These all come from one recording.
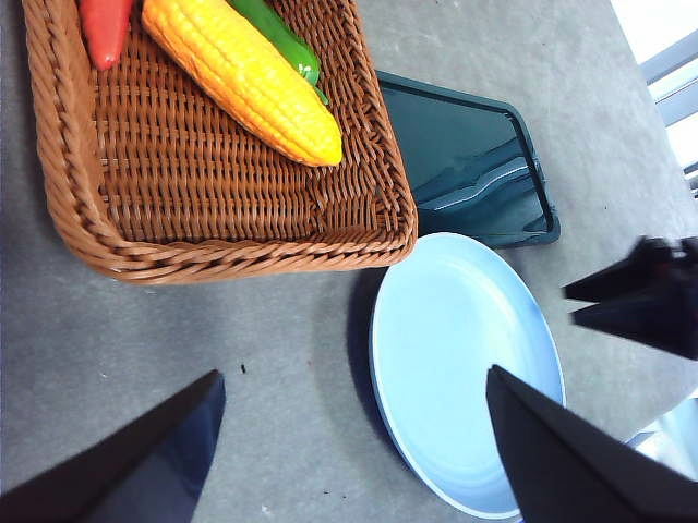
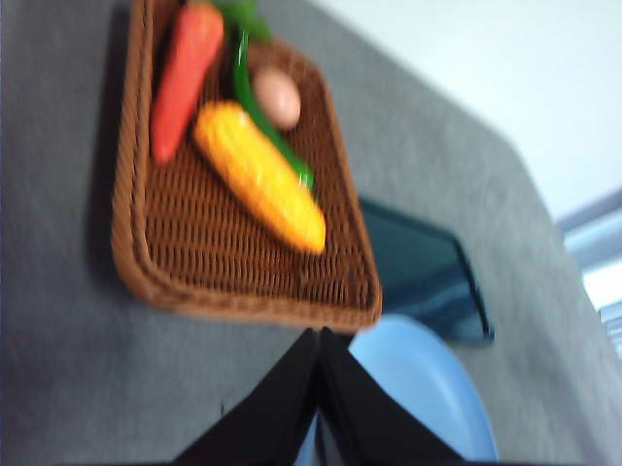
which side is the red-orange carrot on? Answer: left
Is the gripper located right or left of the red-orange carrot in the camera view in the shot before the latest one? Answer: right
